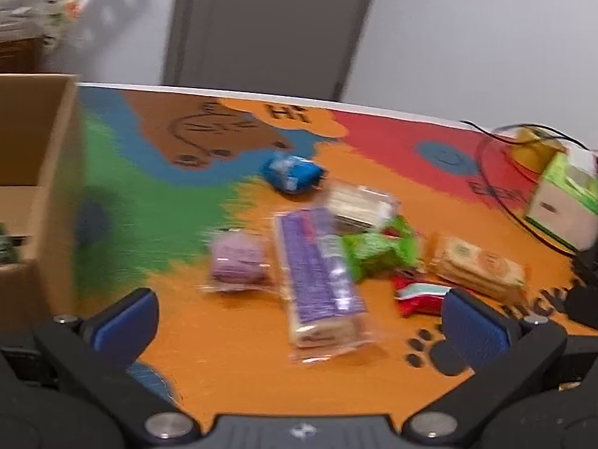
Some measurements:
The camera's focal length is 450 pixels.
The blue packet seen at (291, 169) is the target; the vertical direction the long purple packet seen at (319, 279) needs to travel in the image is up.
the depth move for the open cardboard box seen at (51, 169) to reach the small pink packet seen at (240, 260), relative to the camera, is farther
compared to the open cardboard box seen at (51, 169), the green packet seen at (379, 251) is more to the right in this shot.
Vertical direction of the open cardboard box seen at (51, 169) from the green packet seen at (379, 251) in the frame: up
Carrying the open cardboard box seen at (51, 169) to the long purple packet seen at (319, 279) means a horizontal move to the right in the frame.
